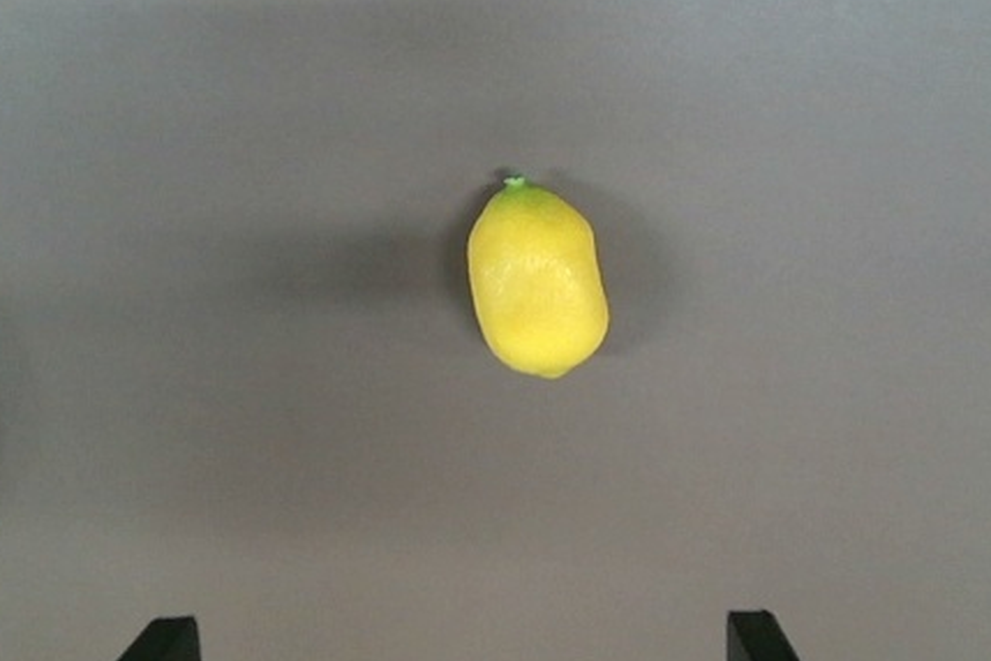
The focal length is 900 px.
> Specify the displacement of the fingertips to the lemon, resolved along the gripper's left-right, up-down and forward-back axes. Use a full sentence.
The TCP reaches the lemon after a tool-frame translation of 1.6 cm to the right, 5.6 cm up and 22.5 cm forward.
